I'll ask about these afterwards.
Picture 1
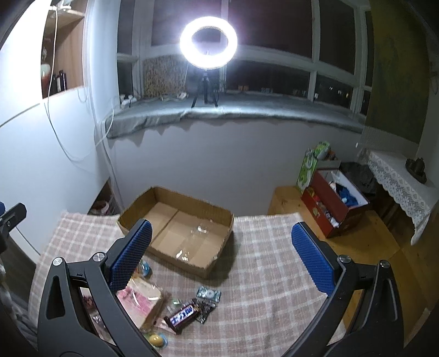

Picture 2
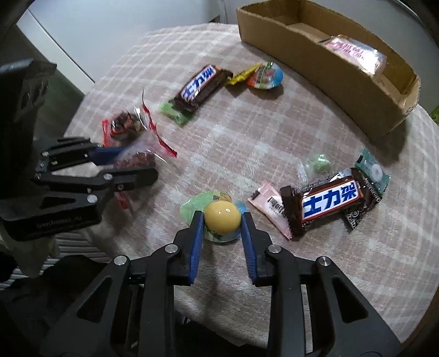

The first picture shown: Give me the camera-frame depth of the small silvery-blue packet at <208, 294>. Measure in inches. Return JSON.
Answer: {"estimate_in": 11.0}
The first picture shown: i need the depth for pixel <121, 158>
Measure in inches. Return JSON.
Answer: {"estimate_in": 30.7}
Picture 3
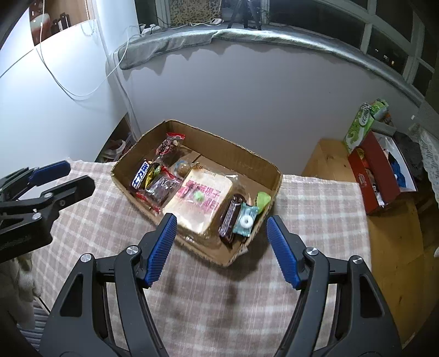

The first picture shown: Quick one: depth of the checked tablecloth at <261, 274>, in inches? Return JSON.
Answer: {"estimate_in": 12.6}
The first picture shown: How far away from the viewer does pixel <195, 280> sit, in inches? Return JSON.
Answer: {"estimate_in": 12.1}
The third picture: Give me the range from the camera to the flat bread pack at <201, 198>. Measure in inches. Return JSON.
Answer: {"estimate_in": 9.9}
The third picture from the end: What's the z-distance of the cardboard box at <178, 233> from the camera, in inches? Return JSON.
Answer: {"estimate_in": 16.0}
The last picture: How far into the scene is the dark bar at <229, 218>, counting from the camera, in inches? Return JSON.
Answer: {"estimate_in": 9.2}
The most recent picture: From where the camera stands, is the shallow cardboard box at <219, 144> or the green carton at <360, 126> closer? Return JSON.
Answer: {"estimate": "shallow cardboard box"}
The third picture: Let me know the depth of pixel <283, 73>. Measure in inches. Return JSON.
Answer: {"estimate_in": 20.1}
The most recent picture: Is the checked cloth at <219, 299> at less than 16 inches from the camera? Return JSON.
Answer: {"estimate": true}
